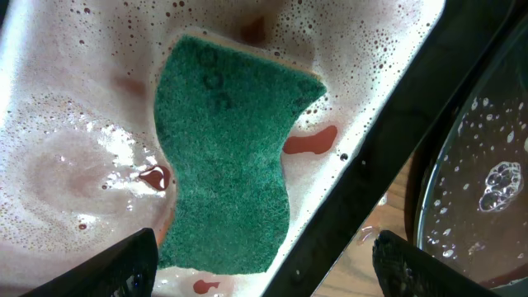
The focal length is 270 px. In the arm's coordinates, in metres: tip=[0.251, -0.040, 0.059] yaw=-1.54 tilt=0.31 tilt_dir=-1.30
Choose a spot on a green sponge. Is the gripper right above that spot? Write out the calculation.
Green sponge: at (223, 157)
Where the gripper would land: (239, 190)
Offset right in the picture: about -0.006 m
Offset up in the picture: about 0.018 m
Picture right, in the arm's axes = (cos(yaw), sin(yaw)) = (cos(-1.54), sin(-1.54)) = (0.031, -1.000)
Picture up, in the arm's axes = (-sin(yaw), cos(yaw)) = (1.000, 0.031)
Move = offset right * picture right + offset up * picture up = -0.006 * (0.031, -1.000) + 0.018 * (1.000, 0.031) = (0.018, 0.007) m
Target = tip + move = (0.251, -0.040) + (0.018, 0.007) = (0.269, -0.033) m
Distance to move = sqrt(0.018^2 + 0.007^2) = 0.019 m
Lined up (within 0.02 m)? 0.019 < 0.02, so yes
